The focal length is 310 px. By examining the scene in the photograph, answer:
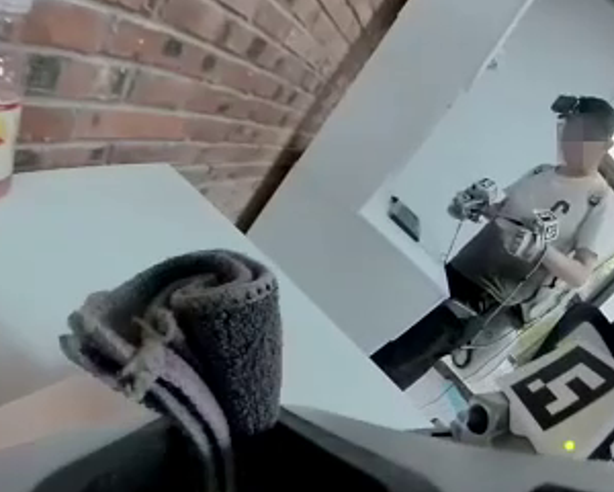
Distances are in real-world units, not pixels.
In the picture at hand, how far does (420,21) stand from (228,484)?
101.8 cm

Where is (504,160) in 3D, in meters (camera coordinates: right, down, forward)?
(1.069, -0.448, 1.583)

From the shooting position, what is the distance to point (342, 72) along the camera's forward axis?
931 mm

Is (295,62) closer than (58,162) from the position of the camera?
No

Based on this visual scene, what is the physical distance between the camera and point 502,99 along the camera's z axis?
1487mm

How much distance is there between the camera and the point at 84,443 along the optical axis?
5.9 centimetres

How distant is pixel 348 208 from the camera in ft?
3.092

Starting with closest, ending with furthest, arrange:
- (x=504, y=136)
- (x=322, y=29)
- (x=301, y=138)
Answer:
(x=322, y=29)
(x=301, y=138)
(x=504, y=136)

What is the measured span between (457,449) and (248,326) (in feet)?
0.210

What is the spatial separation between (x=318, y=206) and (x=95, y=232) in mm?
746

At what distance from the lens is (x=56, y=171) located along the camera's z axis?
29.6cm

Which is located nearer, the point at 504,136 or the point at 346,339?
the point at 346,339

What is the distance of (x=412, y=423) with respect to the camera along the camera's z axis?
0.389 metres

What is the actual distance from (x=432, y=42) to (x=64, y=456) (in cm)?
101.4

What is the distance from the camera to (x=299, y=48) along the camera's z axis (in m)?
0.633

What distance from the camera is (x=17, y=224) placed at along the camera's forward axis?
0.213m

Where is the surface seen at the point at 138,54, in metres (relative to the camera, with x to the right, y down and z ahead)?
(-0.202, -0.251, 0.320)
